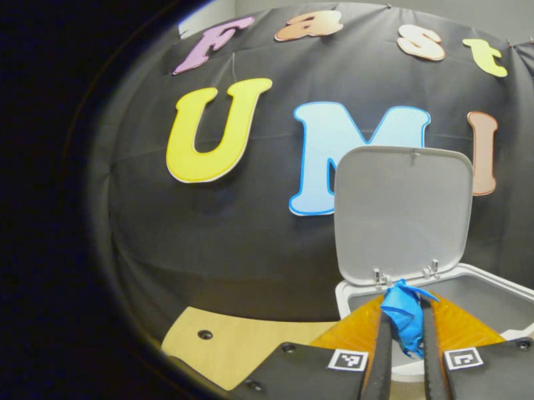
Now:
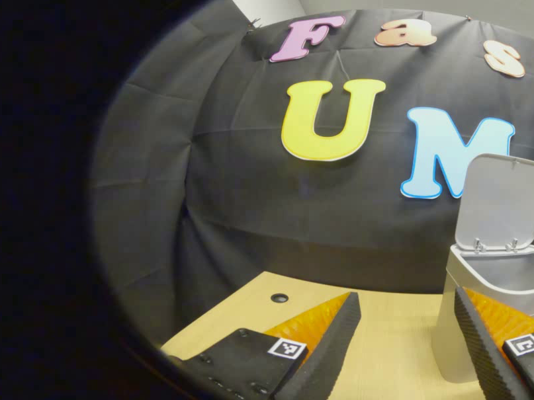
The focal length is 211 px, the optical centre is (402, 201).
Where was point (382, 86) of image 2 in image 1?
[267, 84]
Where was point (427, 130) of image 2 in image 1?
[316, 129]
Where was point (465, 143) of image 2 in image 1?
[366, 139]
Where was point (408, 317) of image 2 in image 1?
hidden
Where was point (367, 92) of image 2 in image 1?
[250, 93]
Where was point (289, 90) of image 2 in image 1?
[178, 103]
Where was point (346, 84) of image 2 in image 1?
[230, 88]
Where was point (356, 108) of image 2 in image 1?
[237, 113]
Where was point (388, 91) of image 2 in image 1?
[276, 89]
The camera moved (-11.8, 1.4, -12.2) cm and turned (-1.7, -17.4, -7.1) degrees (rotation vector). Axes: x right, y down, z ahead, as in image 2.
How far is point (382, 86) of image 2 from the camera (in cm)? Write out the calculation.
Match in image 1: (267, 84)
Lens distortion: too large to triangulate
Depth by eye ≈ 62.7 cm
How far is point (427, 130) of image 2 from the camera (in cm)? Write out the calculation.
Match in image 1: (316, 129)
Lens distortion: too large to triangulate
Depth by eye ≈ 64.5 cm
